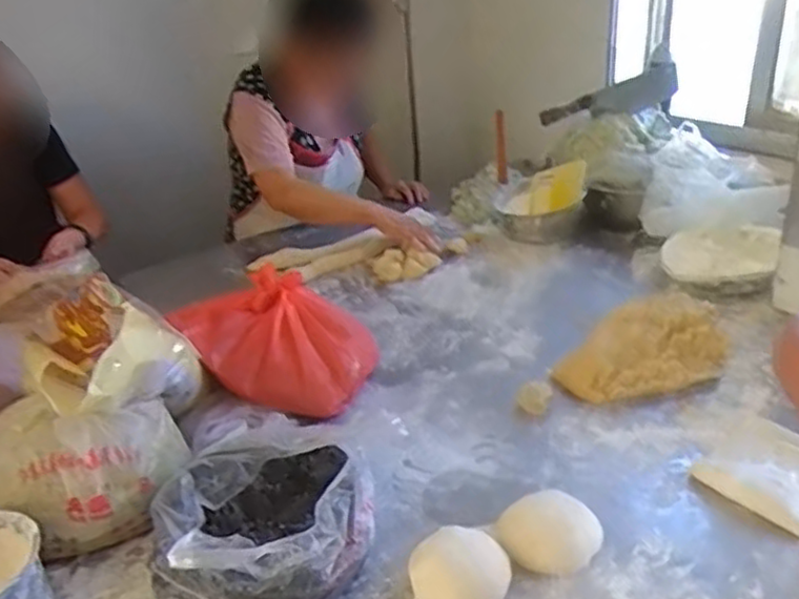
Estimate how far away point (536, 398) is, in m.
1.03
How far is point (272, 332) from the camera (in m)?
1.09
